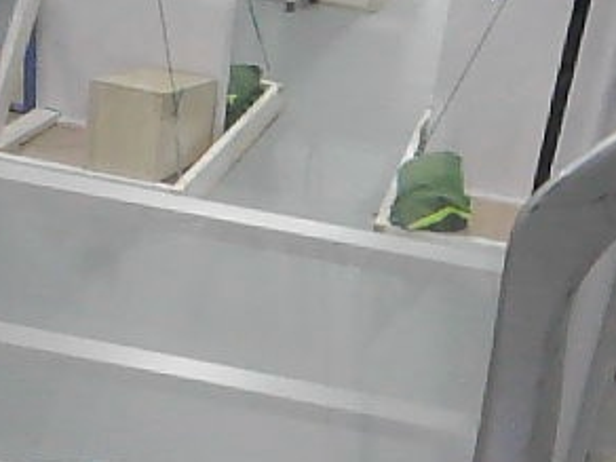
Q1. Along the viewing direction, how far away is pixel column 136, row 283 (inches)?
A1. 15.4 inches

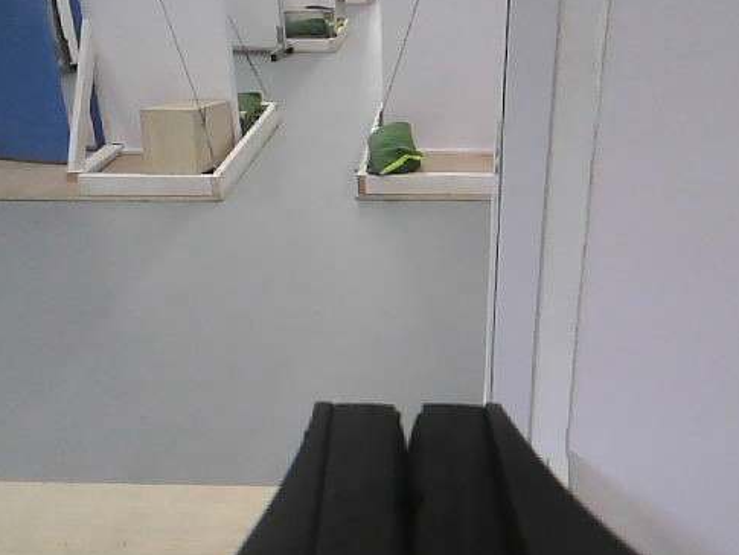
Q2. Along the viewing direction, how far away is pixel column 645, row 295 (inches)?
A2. 21.1 inches

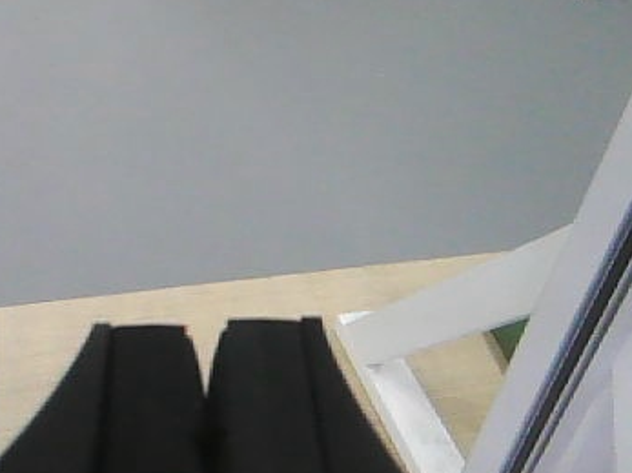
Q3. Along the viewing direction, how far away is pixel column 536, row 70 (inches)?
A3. 93.7 inches

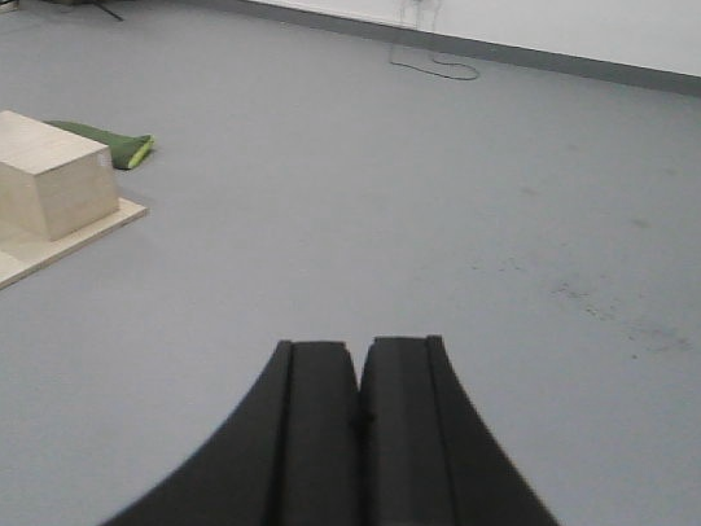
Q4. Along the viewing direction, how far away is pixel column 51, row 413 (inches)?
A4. 50.2 inches

